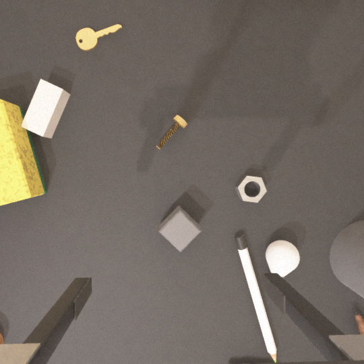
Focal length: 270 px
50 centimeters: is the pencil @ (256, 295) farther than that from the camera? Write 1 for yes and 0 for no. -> 0
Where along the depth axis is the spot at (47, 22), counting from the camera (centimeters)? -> ~27 centimeters.
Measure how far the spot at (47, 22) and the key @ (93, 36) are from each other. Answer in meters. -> ~0.05 meters.
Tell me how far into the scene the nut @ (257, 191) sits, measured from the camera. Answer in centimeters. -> ~28 centimeters.
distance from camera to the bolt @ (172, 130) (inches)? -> ~11 inches.
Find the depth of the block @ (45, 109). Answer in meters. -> ~0.25 meters.
